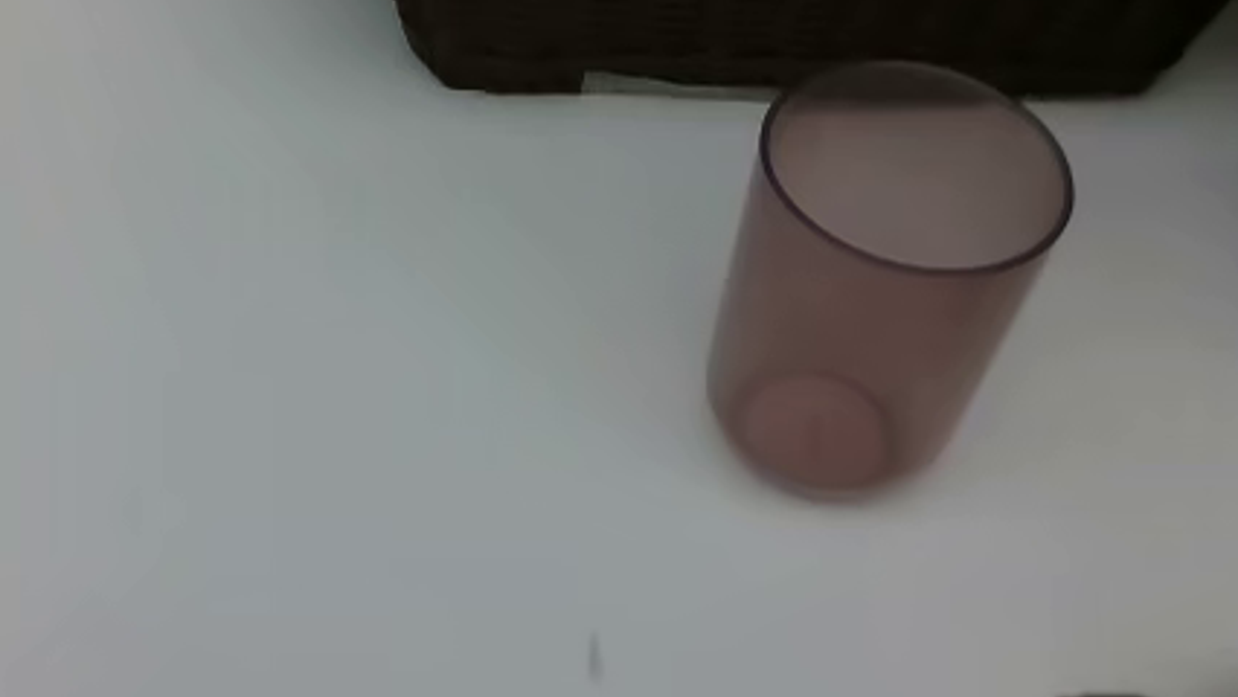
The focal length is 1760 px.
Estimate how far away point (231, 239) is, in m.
0.49
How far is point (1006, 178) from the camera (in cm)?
40.6
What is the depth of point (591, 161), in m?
0.52
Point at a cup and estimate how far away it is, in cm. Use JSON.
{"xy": [887, 283], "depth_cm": 37.7}
